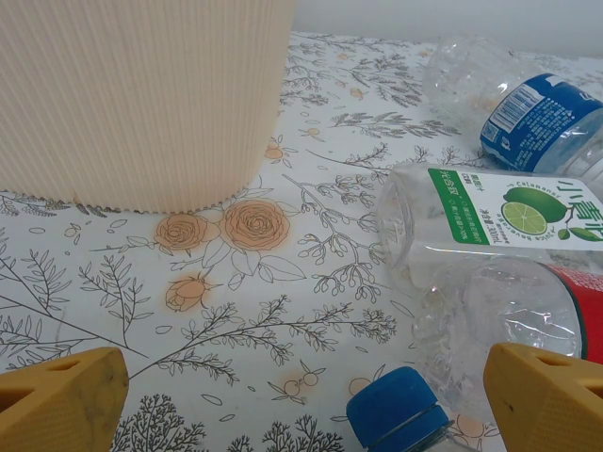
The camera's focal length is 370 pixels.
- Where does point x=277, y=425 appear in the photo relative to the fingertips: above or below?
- Below
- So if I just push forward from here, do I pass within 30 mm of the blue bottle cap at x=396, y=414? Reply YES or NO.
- NO
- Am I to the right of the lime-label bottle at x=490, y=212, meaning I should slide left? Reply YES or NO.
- NO
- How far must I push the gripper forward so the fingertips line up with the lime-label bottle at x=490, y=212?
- Approx. 10.1 cm
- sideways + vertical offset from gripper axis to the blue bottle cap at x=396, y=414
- 3.0 cm right; 3.4 cm down
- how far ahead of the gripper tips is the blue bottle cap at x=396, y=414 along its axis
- Approx. 1.2 cm
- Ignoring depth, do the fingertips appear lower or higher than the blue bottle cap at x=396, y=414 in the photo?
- Higher
